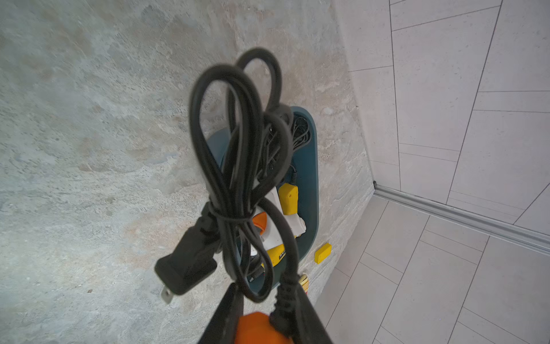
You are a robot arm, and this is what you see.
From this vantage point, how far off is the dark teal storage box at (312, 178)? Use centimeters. 30.1 cm
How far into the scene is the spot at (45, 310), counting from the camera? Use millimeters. 176 mm
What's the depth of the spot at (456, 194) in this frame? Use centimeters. 51.0 cm
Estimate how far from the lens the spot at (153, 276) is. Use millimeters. 237 mm
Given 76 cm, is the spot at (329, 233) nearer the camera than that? yes
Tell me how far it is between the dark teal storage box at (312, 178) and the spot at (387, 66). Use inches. 10.2 in
